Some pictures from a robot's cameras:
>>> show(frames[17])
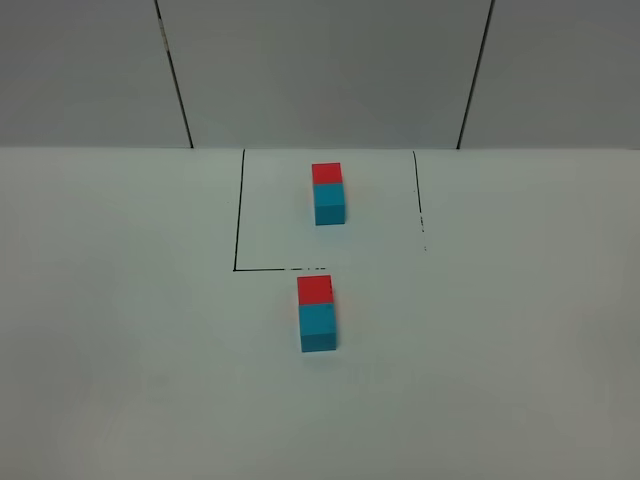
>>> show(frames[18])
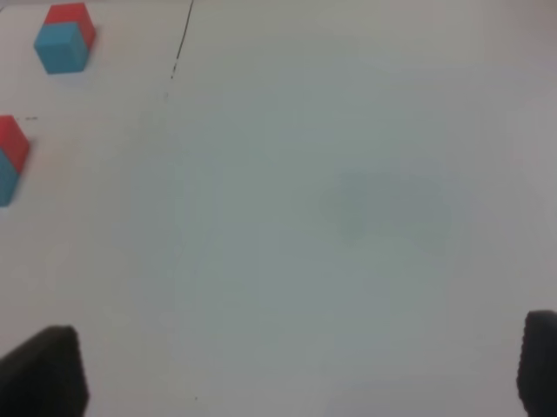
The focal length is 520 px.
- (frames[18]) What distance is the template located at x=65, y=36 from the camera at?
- 60.5 centimetres
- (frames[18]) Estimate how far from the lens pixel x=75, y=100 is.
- 61.1 centimetres
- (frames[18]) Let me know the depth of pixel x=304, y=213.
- 47.3 centimetres
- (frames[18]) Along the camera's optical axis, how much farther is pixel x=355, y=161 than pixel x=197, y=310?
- 8.7 centimetres
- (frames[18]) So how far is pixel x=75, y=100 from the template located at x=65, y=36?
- 7.2 centimetres
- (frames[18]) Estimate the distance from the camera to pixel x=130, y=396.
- 38.2 centimetres
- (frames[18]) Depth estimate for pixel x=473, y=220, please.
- 45.0 centimetres
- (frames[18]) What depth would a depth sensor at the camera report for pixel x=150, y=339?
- 40.9 centimetres
